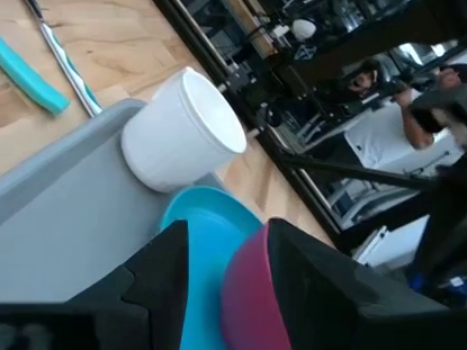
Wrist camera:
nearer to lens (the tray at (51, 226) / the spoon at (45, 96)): the tray
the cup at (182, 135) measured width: 10.8 cm
